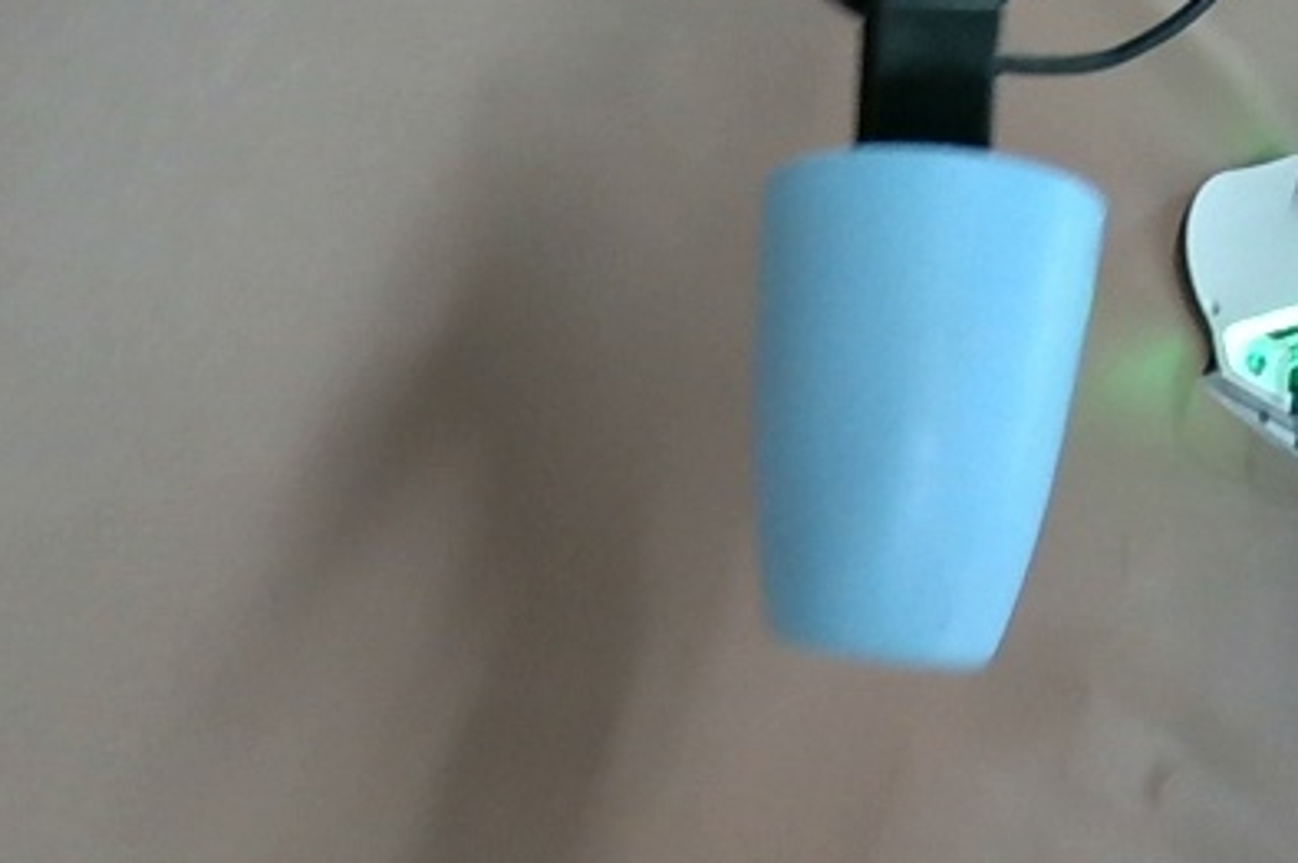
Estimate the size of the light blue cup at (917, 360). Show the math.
Real span ≈ 12.1 cm
Edge pixels: (884, 661), (942, 147)
Span in the image = sqrt((942 - 884)^2 + (661 - 147)^2) = 517 px
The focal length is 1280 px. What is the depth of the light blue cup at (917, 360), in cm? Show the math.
Distance from the camera = focal length * real span / span in the image = 1280 * 12.1 / 517 = 30.0 cm
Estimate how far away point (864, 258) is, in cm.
29.6
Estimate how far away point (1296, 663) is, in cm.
87.4
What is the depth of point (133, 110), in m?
0.54
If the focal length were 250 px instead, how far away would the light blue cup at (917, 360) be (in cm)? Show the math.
Distance from the camera = focal length * real span / span in the image = 250 * 12.1 / 517 = 5.9 cm
